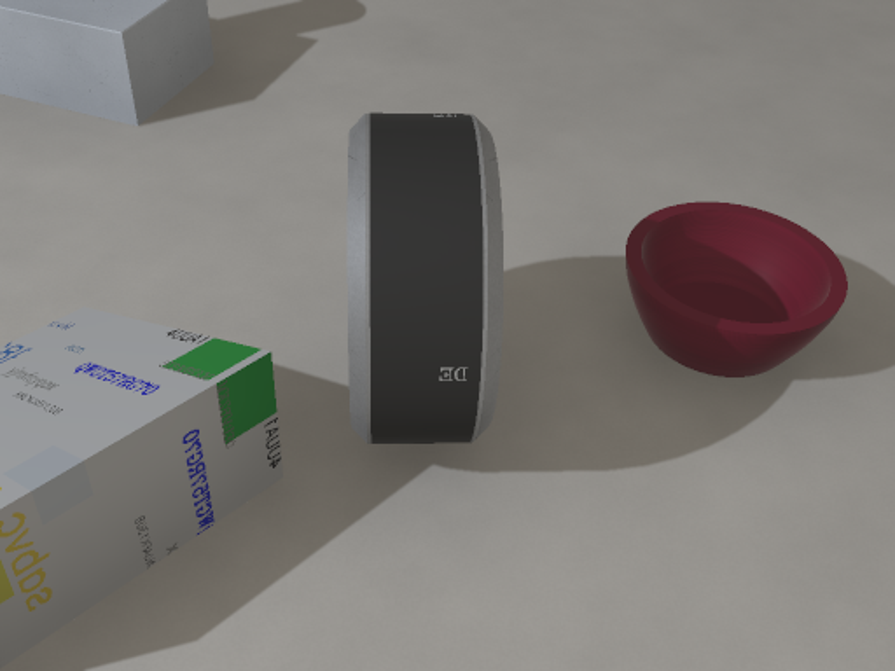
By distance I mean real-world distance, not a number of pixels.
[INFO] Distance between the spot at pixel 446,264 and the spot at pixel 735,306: 5.4 in
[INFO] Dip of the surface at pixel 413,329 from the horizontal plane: 68°
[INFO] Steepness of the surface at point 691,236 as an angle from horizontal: 72°
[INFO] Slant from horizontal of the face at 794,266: 71°
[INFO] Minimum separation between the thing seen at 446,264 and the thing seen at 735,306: 1.8 in
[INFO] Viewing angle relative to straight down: 49°
